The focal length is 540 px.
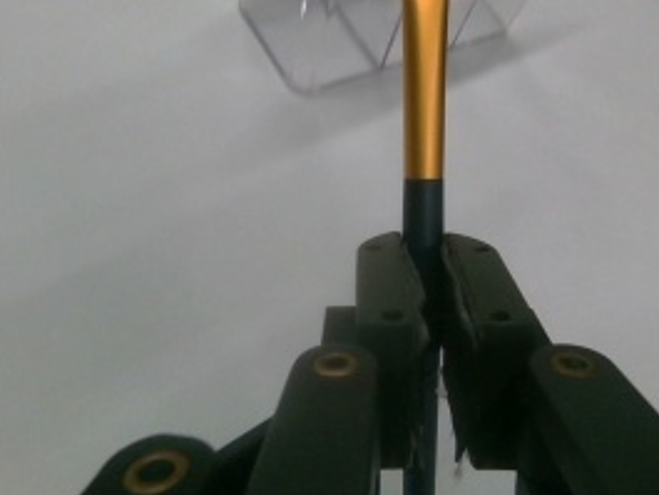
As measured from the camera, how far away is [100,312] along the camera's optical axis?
0.174 m

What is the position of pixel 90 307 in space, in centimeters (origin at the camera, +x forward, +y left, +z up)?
(17.4, 7.5, -1.9)

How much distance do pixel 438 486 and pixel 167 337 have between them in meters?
0.099

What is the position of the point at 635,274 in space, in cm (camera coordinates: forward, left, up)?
(22.2, -13.2, -1.2)

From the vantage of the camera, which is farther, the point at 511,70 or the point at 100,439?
the point at 511,70

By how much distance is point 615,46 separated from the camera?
0.288 meters

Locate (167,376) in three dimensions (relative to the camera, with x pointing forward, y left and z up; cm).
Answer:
(17.0, 4.9, -4.0)

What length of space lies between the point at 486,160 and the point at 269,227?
0.334ft

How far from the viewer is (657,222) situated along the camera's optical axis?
0.237m

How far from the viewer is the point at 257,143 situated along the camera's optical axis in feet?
0.700

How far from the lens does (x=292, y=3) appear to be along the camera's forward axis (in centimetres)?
19.8

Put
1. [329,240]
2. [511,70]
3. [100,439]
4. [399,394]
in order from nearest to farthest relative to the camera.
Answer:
[399,394], [100,439], [329,240], [511,70]

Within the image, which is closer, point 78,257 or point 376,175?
point 78,257

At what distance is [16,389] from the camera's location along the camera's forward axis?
16.1 cm

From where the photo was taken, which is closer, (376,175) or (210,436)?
(210,436)

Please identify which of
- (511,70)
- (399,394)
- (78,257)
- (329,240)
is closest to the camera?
(399,394)

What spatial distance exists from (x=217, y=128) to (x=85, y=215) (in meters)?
0.058

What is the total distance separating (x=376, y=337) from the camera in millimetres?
71

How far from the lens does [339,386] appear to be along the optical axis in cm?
6.5

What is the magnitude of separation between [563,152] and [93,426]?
219 millimetres

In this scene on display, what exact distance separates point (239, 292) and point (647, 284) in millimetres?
171

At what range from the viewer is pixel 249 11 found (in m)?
0.232
